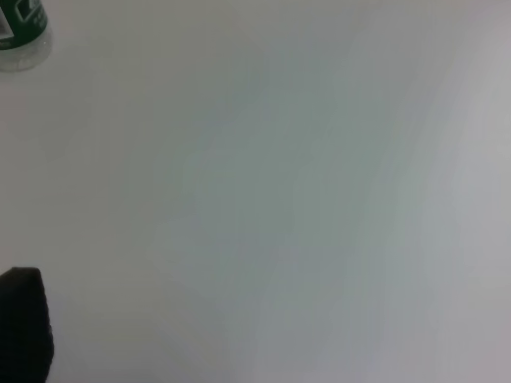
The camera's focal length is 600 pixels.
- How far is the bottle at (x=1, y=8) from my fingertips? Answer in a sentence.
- Distance is 33.4 cm.
